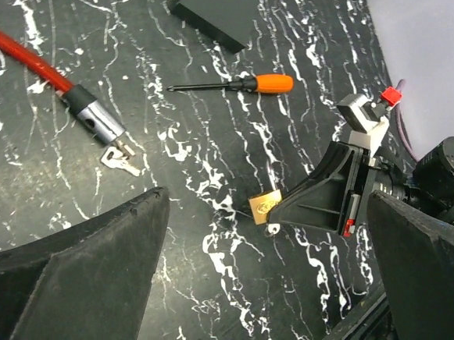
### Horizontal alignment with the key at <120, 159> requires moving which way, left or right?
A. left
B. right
A.

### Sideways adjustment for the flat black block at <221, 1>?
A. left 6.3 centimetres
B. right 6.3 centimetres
A.

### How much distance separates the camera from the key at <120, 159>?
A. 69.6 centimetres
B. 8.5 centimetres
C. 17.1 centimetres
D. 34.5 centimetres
D.

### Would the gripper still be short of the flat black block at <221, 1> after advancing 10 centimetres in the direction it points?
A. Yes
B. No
A.

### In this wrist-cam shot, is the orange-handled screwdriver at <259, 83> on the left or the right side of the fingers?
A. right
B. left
B.

